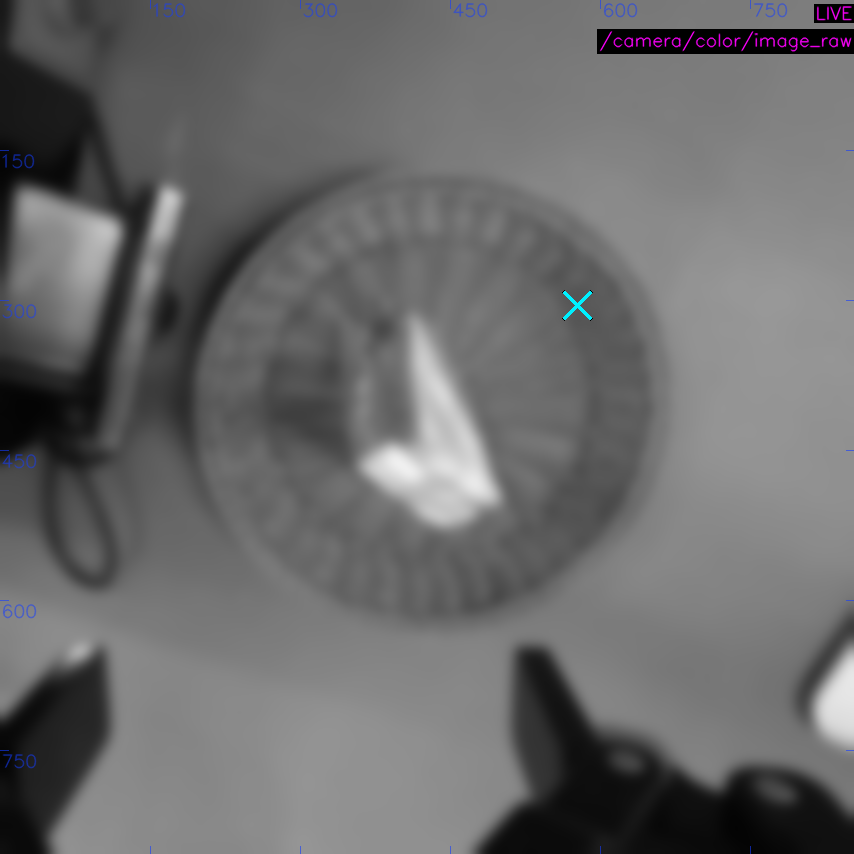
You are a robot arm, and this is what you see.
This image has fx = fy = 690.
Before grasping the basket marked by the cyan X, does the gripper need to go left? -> no
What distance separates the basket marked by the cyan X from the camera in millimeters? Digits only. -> 434
